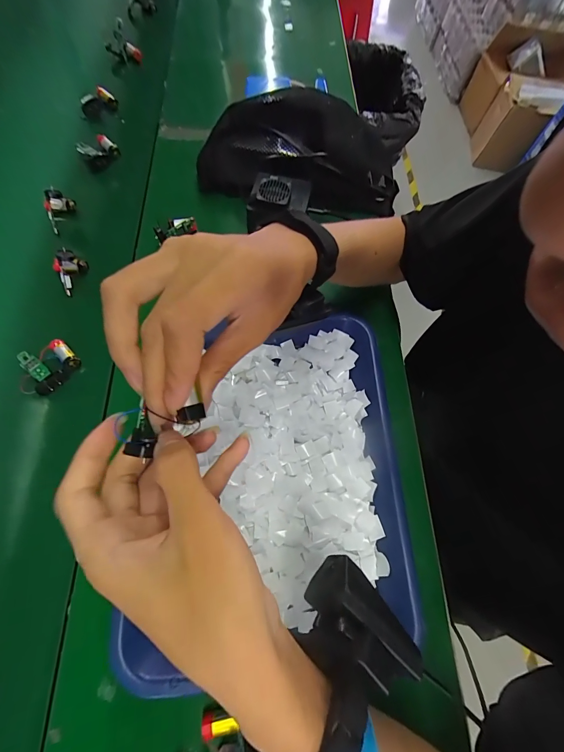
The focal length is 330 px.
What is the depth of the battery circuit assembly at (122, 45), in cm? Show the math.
Edge pixels: (117, 18), (139, 66)
Physical size ≈ 9.4 cm
Apparent size = √((139 − 117)² + (66 − 18)²) = 53 px
Distance = focal length × physical size / apparent size = 330 × 9.4 / 53 = 58.5 cm
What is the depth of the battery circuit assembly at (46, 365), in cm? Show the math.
Edge pixels: (22, 385), (81, 362)
Physical size ≈ 7.0 cm
Apparent size = √((81 − 22)² + (385 − 362)²) = 63 px
Distance = focal length × physical size / apparent size = 330 × 7.0 / 63 = 36.7 cm
